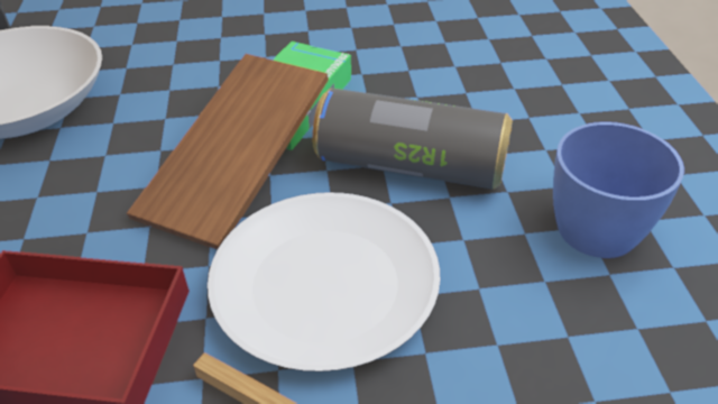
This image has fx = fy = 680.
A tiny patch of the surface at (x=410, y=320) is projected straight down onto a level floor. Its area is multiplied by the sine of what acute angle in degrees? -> 59°
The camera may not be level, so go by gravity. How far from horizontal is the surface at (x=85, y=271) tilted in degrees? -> 90°
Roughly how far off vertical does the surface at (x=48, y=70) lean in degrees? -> 55°
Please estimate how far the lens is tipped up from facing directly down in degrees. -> 47°
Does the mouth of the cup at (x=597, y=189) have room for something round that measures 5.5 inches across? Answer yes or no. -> no
